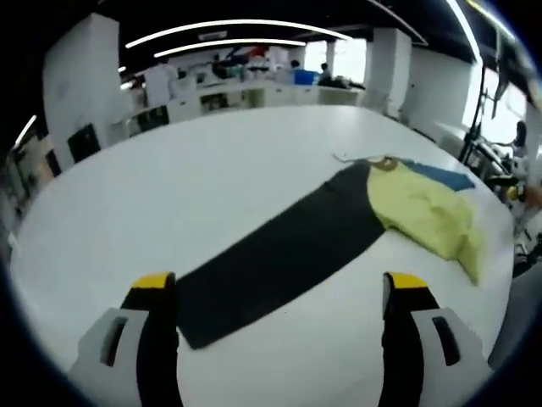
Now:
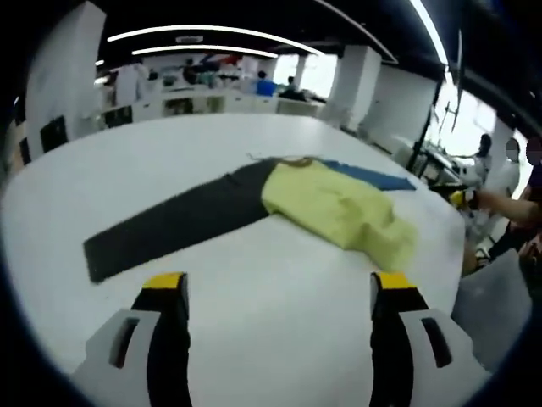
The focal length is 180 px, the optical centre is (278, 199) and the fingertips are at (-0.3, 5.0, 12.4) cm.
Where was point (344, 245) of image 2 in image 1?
[446, 255]
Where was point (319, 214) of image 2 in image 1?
[423, 226]
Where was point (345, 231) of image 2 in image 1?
[445, 241]
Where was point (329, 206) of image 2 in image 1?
[426, 215]
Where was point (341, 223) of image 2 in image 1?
[440, 234]
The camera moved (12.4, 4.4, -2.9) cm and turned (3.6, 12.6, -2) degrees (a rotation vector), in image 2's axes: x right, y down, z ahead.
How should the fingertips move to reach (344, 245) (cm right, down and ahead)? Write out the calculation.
Same point in image 1: (446, 255)
Lens distortion: too large to triangulate
Depth ~ 26.6 cm
Right of the camera ~ 10.5 cm
Down from the camera ~ 7.3 cm
From the fingertips = (right, down, depth) - fingertips = (10.5, 7.3, 26.6) - (-0.3, 5.0, 12.4) = (10.8, 2.3, 14.2) cm
Is that point where the fingertips would close? no
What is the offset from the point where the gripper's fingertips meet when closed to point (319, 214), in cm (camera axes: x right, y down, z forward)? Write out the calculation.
Same point in image 1: (423, 226)
Lens distortion: too large to triangulate
Depth ~ 31.6 cm
Right of the camera ~ 7.4 cm
Down from the camera ~ 2.8 cm
From the fingertips = (right, down, depth) - fingertips = (7.4, 2.8, 31.6) - (-0.3, 5.0, 12.4) = (7.7, -2.2, 19.2) cm
Is that point where the fingertips would close? no
